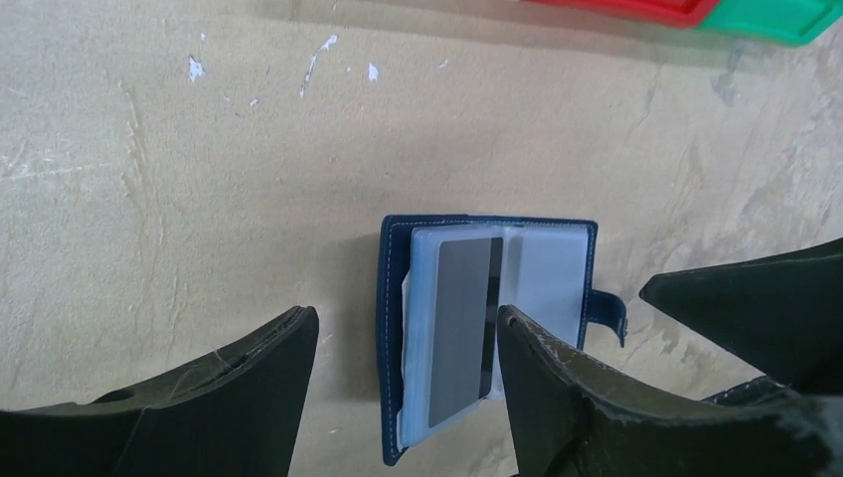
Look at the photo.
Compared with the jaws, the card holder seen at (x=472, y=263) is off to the right.
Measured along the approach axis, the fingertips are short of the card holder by 4.8 cm.
